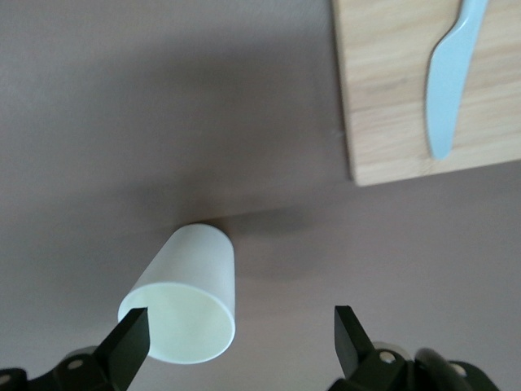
Q: I'm curious how wide the white cup located at (181, 297) is. Answer in millimeters. Number only.
A: 73
Q: What's the distance from my viewpoint to the wooden cutting board located at (387, 38)? Answer in millimeters. Number only.
A: 184
